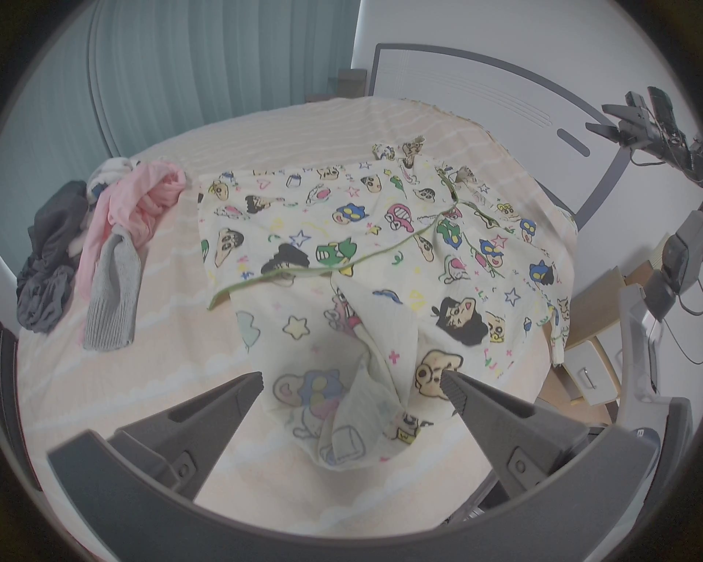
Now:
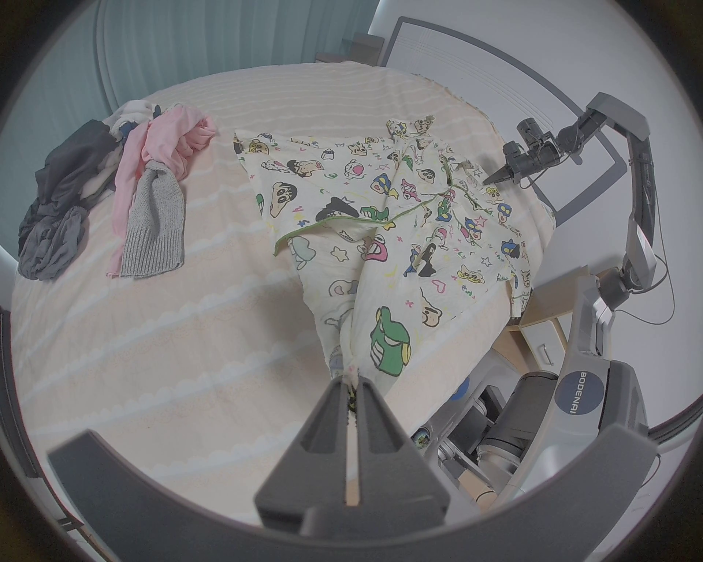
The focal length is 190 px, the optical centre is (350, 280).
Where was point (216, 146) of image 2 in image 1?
[183, 202]
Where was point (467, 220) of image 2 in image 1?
[482, 242]
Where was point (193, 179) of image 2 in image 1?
[156, 240]
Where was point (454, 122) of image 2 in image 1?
[447, 136]
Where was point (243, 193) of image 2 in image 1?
[195, 254]
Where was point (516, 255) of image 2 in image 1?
[550, 280]
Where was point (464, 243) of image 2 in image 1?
[484, 276]
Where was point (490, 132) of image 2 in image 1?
[488, 142]
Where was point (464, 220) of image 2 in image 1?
[478, 242]
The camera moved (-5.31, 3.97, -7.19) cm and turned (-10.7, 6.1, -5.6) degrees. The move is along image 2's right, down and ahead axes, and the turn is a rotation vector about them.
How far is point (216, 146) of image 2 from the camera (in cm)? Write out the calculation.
Match in image 1: (183, 202)
Lens distortion: too large to triangulate
Depth ≈ 26.1 cm
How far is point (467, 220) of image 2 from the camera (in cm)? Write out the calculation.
Match in image 1: (482, 242)
Lens distortion: too large to triangulate
Depth ≈ 33.0 cm
